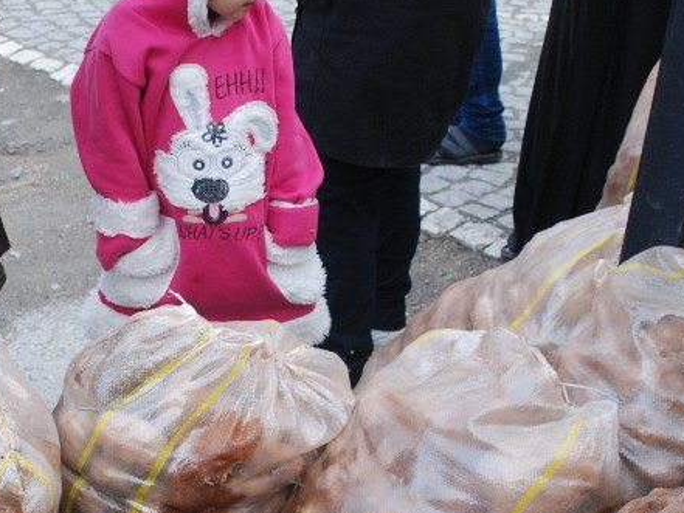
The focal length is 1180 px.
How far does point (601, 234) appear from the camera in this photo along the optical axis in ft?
8.66

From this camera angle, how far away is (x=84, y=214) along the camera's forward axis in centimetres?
439

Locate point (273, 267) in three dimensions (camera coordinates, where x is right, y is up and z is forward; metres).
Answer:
(-0.16, -0.02, 2.66)

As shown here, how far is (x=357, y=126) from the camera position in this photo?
2980mm

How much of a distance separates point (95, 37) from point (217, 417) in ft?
3.04

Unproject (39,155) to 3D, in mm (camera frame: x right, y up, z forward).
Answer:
(-1273, 425, 4880)

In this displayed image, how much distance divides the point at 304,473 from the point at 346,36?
132cm

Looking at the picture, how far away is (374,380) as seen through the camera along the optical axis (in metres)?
2.15

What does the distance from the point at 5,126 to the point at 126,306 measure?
286 cm

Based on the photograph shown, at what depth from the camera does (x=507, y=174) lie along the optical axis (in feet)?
16.1

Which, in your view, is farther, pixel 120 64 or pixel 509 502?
pixel 120 64

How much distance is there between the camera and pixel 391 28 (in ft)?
9.65

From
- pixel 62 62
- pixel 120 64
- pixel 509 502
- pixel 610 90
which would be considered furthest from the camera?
pixel 62 62

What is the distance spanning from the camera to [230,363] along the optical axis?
6.44ft

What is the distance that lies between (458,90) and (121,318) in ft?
3.54

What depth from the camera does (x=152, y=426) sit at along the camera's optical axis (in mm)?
1904

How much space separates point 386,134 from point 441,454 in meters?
1.24

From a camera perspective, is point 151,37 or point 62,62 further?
point 62,62

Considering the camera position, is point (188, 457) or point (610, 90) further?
point (610, 90)

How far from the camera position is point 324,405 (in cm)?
207

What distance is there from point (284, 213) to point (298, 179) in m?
0.08

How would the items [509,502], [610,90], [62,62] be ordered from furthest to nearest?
[62,62]
[610,90]
[509,502]

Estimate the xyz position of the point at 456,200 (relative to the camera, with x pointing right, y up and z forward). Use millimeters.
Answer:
(440, 216, 4639)
